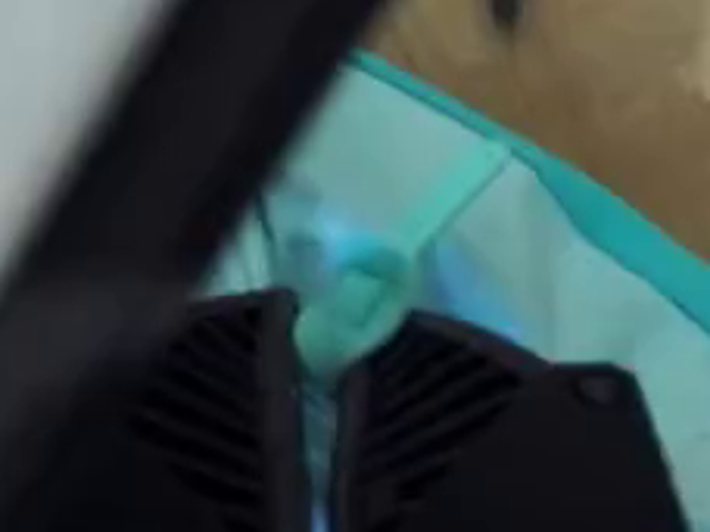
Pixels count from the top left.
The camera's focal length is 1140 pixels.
**Question:** Straight-line distance, the spot at (412,54) to the spot at (655,70)? Report lengths in mm. A rough figure will do.
**Answer:** A string stretched from the spot at (412,54) to the spot at (655,70) would measure 64 millimeters.

**Question:** What is the distance between the spot at (636,290) and the spot at (658,315), measured point to point? Report lengths in mm. A rough figure will do.
**Answer:** Straight-line distance, the spot at (636,290) to the spot at (658,315): 8 millimeters.

**Question:** Work out how far the spot at (655,70) is from the camera's viewpoint. Report lengths in mm. A rough figure will do.
**Answer:** From where the picture was taken, the spot at (655,70) is about 296 millimeters away.

**Question:** 100 millimeters — is the spot at (636,290) closer than that to the camera?
**Answer:** No

**Question:** Checking: how far is the spot at (608,132) from my camera right now? Report lengths in mm. A rough figure will do.
**Answer:** From where the picture was taken, the spot at (608,132) is about 303 millimeters away.

**Question:** Give me the direct distance from the spot at (608,132) to the spot at (506,14). Report lengths in mm. A rough figure will do.
**Answer:** The real-world distance between the spot at (608,132) and the spot at (506,14) is approximately 41 millimeters.

